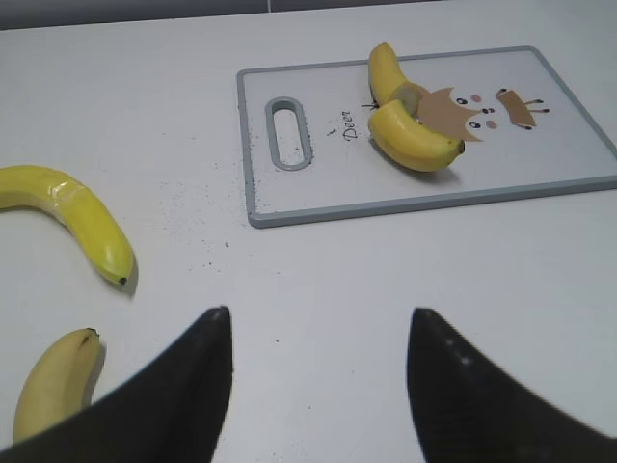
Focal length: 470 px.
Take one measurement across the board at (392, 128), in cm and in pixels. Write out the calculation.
True size ≈ 35.0 cm
Opposite edges: (242, 145), (583, 107)
Apparent size = sqrt((583 - 242)^2 + (145 - 107)^2) = 343 px
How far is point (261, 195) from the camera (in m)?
0.43
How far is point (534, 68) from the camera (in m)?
0.54
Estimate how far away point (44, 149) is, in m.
0.48
